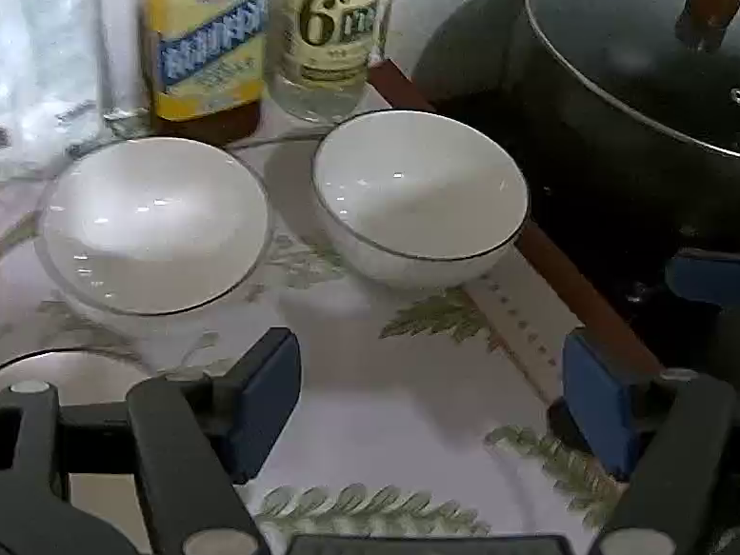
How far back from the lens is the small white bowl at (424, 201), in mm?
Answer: 437mm.
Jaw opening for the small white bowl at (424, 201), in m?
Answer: 0.117m.
